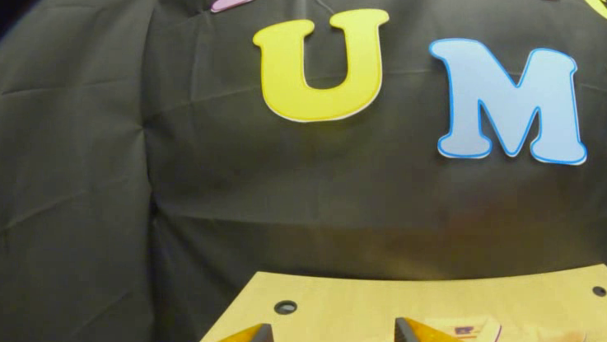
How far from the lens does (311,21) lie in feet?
2.238

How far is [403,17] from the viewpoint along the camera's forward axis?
61.1 cm

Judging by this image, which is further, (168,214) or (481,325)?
(168,214)

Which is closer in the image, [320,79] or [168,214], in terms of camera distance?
[320,79]

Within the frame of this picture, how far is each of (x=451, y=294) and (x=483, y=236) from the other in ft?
0.641

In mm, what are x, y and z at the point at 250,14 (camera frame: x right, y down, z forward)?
(-197, -621, 747)

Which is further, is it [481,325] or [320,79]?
[320,79]

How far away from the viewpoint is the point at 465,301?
0.484 m

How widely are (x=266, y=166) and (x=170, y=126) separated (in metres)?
0.410

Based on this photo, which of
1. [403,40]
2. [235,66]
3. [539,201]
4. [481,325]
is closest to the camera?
[481,325]

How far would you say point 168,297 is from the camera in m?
0.852

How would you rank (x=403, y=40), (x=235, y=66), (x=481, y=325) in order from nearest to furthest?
(x=481, y=325) < (x=403, y=40) < (x=235, y=66)

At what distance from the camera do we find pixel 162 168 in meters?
0.851

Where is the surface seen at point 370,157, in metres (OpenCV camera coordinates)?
(0.164, -0.040, 0.639)

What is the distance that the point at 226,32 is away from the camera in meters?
0.767

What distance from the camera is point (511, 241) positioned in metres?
0.517

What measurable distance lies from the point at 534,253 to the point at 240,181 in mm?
899

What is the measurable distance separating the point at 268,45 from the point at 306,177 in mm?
471

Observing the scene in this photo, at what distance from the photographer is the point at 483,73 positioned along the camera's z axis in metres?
0.528

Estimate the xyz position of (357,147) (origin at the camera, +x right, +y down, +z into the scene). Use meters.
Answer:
(0.133, -0.070, 0.650)

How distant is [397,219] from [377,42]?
55.0 cm

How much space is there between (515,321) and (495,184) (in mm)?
392

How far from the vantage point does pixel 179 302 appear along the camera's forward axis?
2.865 ft
